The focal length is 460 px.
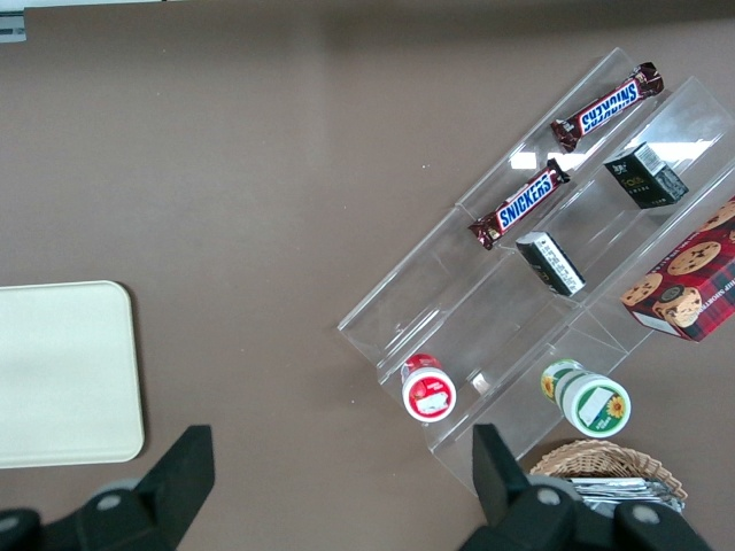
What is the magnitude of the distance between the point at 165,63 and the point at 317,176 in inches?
9.46

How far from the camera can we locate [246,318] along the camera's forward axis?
0.622 m

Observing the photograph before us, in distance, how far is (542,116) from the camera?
2.001 ft

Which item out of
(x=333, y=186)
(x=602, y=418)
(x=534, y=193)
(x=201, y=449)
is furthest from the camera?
(x=333, y=186)

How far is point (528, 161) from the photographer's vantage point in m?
0.608

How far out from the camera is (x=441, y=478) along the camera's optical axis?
0.645 m

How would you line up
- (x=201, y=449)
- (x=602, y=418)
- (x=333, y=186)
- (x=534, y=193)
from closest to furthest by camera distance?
(x=201, y=449) → (x=602, y=418) → (x=534, y=193) → (x=333, y=186)

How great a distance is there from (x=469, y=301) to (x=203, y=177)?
392 millimetres

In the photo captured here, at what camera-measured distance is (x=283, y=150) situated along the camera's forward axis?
0.606 metres

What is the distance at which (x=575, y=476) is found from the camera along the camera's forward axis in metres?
0.617

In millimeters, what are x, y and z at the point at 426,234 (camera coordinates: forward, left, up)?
(617, -70, 51)

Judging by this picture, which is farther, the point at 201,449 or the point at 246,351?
the point at 246,351

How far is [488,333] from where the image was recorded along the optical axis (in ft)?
2.030

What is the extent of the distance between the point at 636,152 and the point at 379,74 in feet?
1.061

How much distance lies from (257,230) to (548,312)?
407 mm

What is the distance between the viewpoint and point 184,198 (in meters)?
0.610

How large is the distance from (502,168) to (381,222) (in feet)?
0.579

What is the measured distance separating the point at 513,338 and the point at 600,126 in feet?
0.960

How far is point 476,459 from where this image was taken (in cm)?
13.6

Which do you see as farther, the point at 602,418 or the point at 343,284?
the point at 343,284

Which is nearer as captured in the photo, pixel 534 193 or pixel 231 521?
pixel 534 193

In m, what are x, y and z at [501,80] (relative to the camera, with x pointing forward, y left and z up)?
(0.606, -0.168, 0.254)

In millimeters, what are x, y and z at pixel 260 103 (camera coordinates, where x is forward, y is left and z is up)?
(601, 151, 222)
